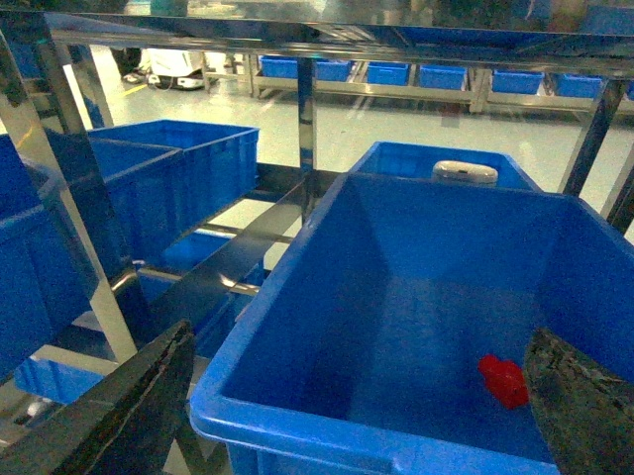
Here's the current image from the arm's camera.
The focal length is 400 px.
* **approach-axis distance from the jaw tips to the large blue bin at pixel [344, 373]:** 0.26m
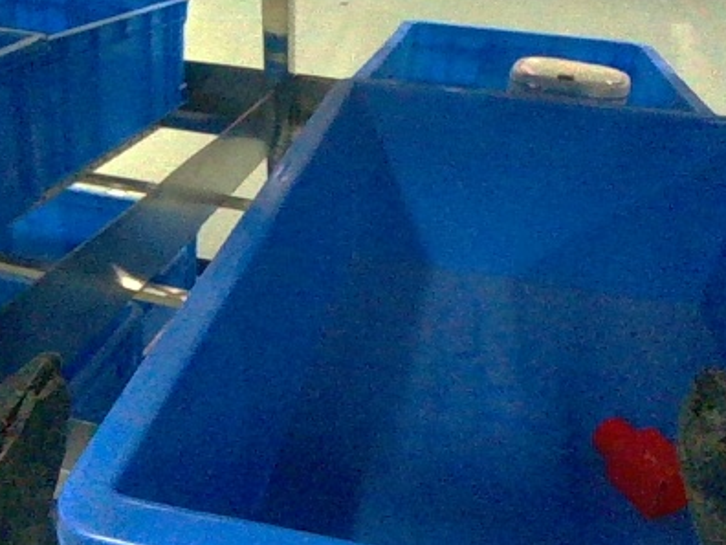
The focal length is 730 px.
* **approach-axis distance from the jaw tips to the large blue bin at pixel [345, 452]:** 0.26m
